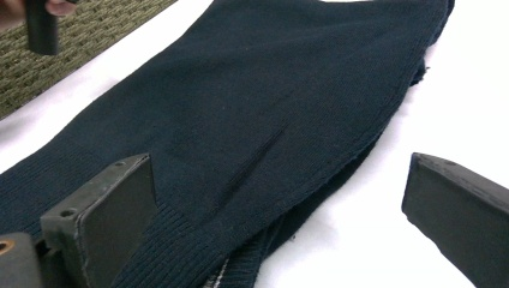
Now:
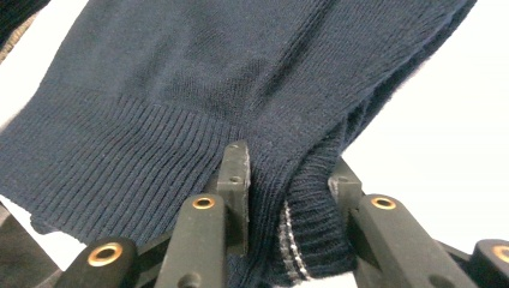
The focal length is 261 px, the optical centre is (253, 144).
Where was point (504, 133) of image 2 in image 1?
[355, 254]
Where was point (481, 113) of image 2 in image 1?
[347, 236]
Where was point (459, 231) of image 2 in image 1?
out of view
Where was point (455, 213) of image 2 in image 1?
out of view
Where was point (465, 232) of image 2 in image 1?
out of view
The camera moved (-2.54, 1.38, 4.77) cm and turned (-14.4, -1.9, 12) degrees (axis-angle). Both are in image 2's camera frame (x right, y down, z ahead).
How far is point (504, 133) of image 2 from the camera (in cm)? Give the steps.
Match in image 1: (355, 254)
Lens distortion: small
Corrected for the turn = (355, 254) rotated by (14.4, 1.9, -12) degrees = (372, 161)
Shift in x = 372 - 504 = -132 px
Pixels from centre = 372 - 253 = 119 px
Depth = (focal length × move right - pixels from centre × move ahead) / shift = (261 × (-2.54) - 119 × 4.77) / (-132) = (-662.94 - 567.63) / (-132) = -1230.57 / (-132) = 9.3 cm
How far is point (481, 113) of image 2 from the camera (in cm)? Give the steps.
Match in image 1: (347, 236)
Lens distortion: small
Corrected for the turn = (347, 236) rotated by (14.4, 1.9, -12) degrees = (362, 147)
Shift in x = 362 - 481 = -119 px
Pixels from centre = 362 - 253 = 109 px
Depth = (focal length × move right - pixels from centre × move ahead) / shift = (261 × (-2.54) - 109 × 4.77) / (-119) = (-662.94 - 519.93) / (-119) = -1182.87 / (-119) = 9.9 cm
